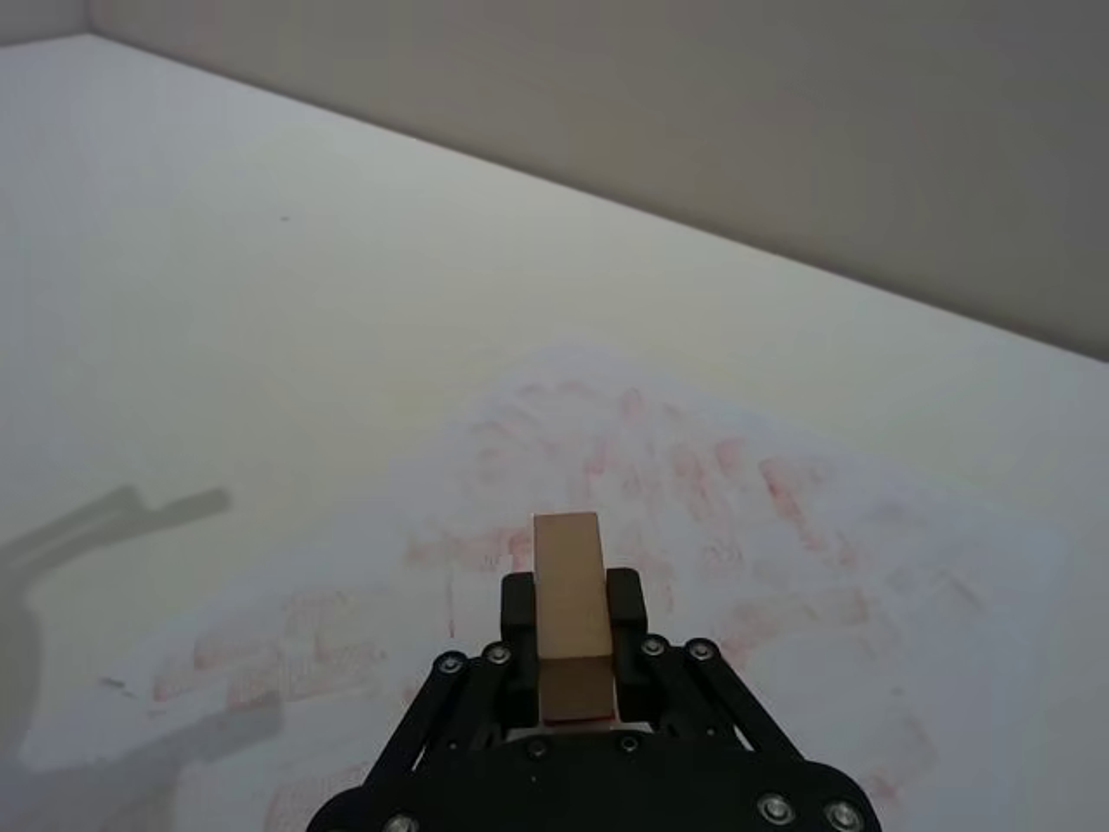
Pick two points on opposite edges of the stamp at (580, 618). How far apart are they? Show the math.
Actual size: about 1.7 cm
Endpoints: (536, 621), (609, 617)
Apparent size = sqrt((609 - 536)^2 + (621 - 617)^2) = 73 px
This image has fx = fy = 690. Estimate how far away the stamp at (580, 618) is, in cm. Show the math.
Depth = focal length * actual size / apparent size = 690 * 1.7 / 73 = 16.1 cm
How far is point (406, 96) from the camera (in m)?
0.47
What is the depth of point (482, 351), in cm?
30.2
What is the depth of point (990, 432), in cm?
28.2
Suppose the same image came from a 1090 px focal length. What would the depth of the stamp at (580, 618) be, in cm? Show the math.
Depth = focal length * actual size / apparent size = 1090 * 1.7 / 73 = 25.4 cm
